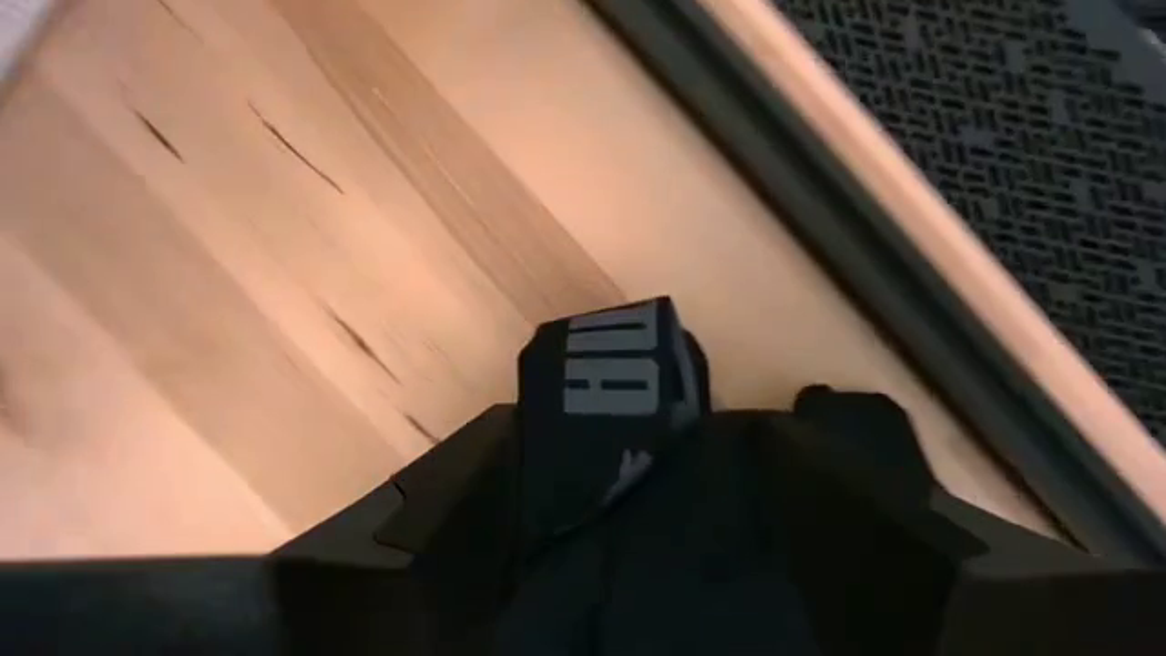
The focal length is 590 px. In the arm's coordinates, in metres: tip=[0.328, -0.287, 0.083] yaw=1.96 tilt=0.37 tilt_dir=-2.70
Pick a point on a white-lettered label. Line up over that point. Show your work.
White-lettered label: pixel (611, 387)
Spot straight below the gripper: (631, 407)
Offset right in the picture ≈ -0.004 m
Offset up in the picture ≈ 0.005 m
Picture right, in the arm's axes = (cos(yaw), sin(yaw)) = (cos(1.96), sin(1.96)) = (-0.379, 0.925)
Picture up, in the arm's axes = (-sin(yaw), cos(yaw)) = (-0.925, -0.379)
Move = offset right × picture right + offset up × picture up = -0.004 × (-0.379, 0.925) + 0.005 × (-0.925, -0.379) = (-0.003, -0.006) m
New position = tip + move = (0.328, -0.287) + (-0.003, -0.006) = (0.325, -0.293) m
Distance to move = √((-0.003)² + (-0.006)²) = 0.007 m
Lined up already (within 0.02 m)? 0.007 < 0.02, so yes
